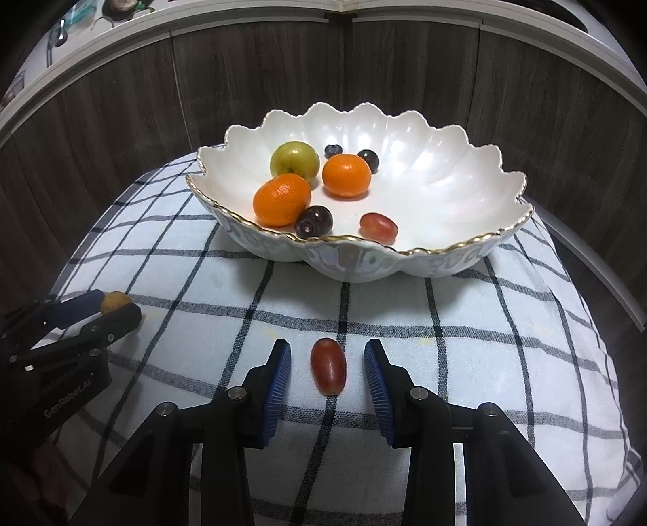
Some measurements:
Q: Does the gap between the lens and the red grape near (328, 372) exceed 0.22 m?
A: no
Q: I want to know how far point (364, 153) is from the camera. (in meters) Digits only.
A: 0.244
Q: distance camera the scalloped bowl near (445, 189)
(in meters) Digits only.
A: 0.230
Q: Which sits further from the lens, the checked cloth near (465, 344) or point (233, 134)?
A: point (233, 134)
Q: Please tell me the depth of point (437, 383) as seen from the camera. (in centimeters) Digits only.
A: 11.9
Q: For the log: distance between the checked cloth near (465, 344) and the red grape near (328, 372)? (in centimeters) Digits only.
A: 8.6
